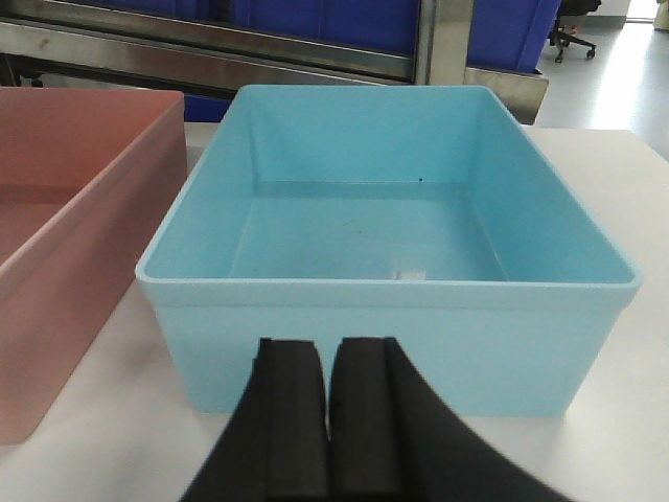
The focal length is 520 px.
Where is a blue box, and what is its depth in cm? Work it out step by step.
Position in the image: (397, 315)
Edges: (149, 246), (624, 253)
Size in the image = √((624 − 149)² + (253 − 246)²) = 475 px
True size ≈ 23.7 cm
Distance = focal length × true size ÷ size in the image = 520 × 23.7 ÷ 475 = 25.9 cm
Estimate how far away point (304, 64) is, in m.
0.67
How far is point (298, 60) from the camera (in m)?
0.67
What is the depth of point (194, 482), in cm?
7.0
